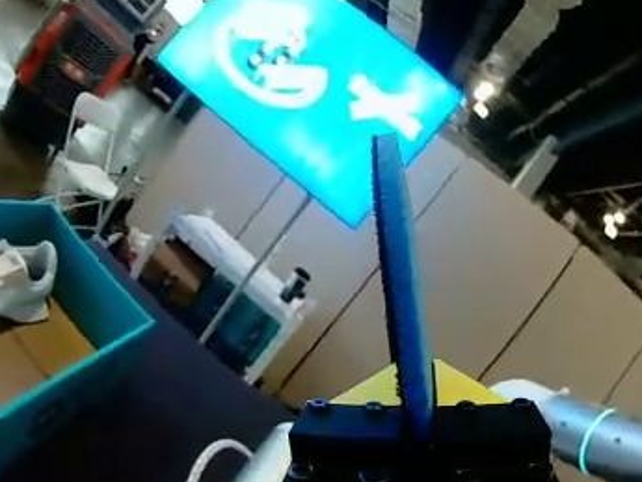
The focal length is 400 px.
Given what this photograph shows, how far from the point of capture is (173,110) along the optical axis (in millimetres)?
1477

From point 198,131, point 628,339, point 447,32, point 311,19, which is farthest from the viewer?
point 447,32

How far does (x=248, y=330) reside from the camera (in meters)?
1.83

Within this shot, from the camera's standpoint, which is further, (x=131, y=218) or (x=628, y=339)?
(x=131, y=218)

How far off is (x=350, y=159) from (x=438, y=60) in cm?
616.8

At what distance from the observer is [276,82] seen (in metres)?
1.32

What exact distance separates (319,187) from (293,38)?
1.807ft

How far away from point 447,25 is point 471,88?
1286 millimetres

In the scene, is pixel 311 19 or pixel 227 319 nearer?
pixel 311 19

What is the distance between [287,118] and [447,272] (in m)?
1.19

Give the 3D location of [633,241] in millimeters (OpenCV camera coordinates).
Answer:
(5739, 102, 5644)

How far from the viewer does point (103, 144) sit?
7.327 ft

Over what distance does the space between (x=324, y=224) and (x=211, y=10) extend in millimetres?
1281

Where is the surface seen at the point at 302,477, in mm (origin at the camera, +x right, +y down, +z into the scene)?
(-7, 51, 75)

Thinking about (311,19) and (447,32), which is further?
(447,32)

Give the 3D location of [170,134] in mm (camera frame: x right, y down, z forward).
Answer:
(-1753, -1127, 4118)

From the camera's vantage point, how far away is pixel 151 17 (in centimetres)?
243.0

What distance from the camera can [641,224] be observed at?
17.132 feet

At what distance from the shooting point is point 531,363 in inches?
72.41

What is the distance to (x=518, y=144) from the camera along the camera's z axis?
21.604ft

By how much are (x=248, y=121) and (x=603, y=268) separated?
192.6 cm

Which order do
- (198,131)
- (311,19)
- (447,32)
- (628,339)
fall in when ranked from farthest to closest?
(447,32) > (198,131) > (628,339) > (311,19)

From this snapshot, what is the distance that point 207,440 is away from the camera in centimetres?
63.3
